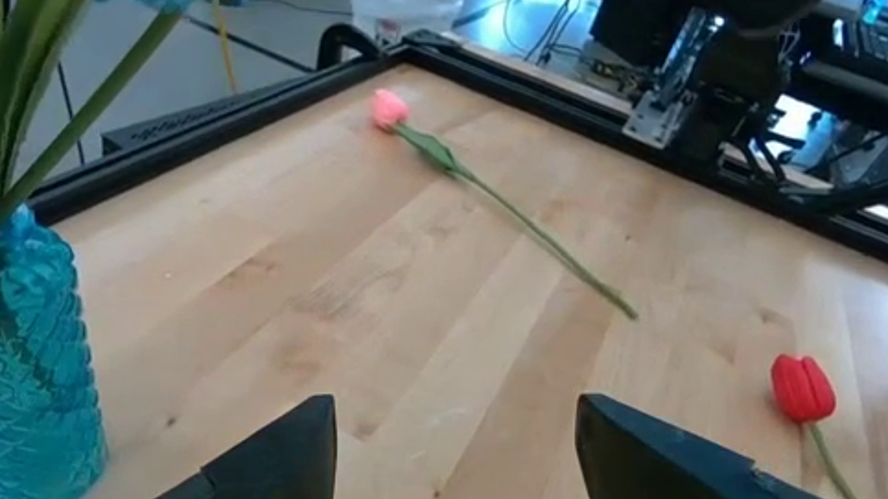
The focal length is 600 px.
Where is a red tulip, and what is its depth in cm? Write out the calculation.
Pixel: (804, 393)
Edges: (804, 358), (804, 422)
Apparent size = 422 - 358 = 64 px
Real size ≈ 4.4 cm
Distance from the camera = focal length × real size / apparent size = 600 × 4.4 / 64 = 41.2 cm
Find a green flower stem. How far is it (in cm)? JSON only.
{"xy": [815, 433], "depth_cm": 39.7}
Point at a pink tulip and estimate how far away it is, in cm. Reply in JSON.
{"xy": [389, 109], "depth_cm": 59.0}
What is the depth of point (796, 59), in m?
1.013
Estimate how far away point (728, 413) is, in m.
0.398
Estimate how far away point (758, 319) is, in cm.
49.0
